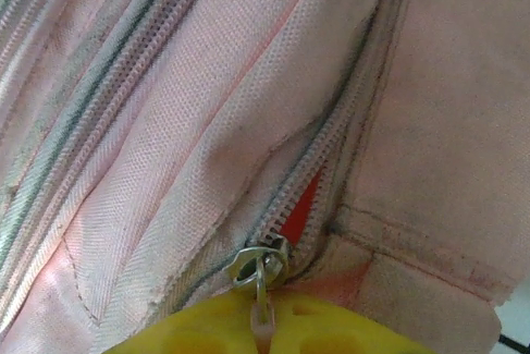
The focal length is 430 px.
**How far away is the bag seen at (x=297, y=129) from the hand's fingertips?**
4.2 centimeters.

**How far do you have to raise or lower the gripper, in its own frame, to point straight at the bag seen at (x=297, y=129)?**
Up: 3.3 centimeters.

